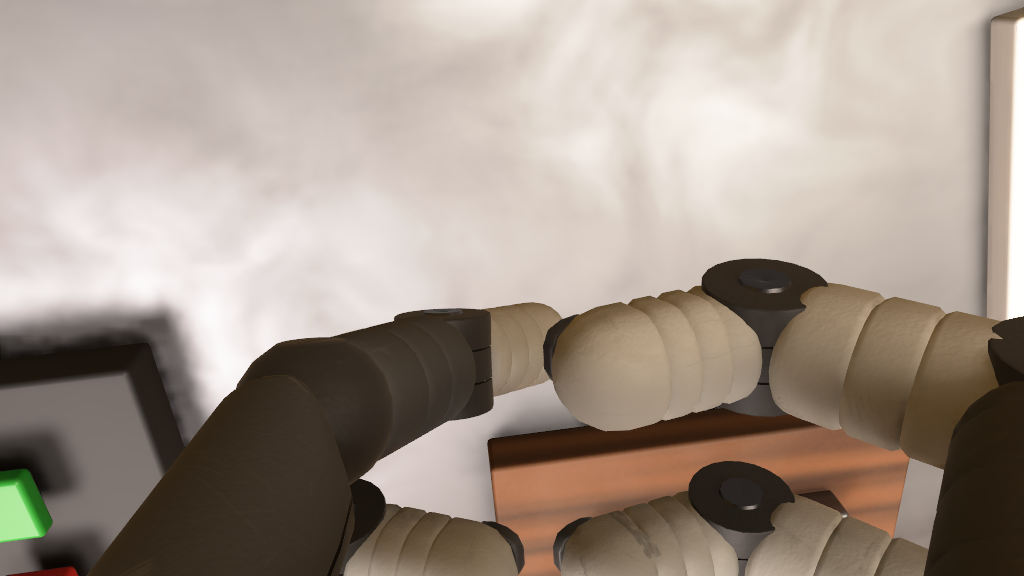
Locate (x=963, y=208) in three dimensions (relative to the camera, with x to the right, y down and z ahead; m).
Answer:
(0.179, -0.032, 0.275)

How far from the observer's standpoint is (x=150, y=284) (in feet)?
0.825

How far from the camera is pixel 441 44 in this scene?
0.229m

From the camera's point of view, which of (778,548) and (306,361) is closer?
(306,361)

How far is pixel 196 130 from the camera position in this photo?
231mm

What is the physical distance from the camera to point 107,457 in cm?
25.2

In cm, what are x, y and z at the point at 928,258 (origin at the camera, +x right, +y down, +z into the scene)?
(17.0, -1.2, 28.3)

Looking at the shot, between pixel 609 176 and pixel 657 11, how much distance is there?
0.189ft

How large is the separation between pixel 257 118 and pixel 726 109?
16.3cm

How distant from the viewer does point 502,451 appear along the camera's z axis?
0.286 meters

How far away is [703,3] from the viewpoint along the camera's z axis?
232 mm

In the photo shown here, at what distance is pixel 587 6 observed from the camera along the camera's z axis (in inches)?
9.00

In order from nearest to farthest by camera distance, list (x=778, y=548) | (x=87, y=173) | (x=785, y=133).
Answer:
(x=778, y=548) → (x=87, y=173) → (x=785, y=133)

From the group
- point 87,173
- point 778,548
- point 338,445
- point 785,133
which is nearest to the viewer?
point 338,445

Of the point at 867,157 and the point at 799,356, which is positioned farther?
the point at 867,157

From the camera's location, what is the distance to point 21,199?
23.4cm

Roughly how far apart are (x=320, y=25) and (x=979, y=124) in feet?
0.792

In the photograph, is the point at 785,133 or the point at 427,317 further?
the point at 785,133

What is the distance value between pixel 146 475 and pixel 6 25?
0.157 metres

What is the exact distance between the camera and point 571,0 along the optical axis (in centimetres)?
22.7

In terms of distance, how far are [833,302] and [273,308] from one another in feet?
0.715

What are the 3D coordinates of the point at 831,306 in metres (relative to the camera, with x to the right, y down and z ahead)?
(0.039, 0.002, 0.085)

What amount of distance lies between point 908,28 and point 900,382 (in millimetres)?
217
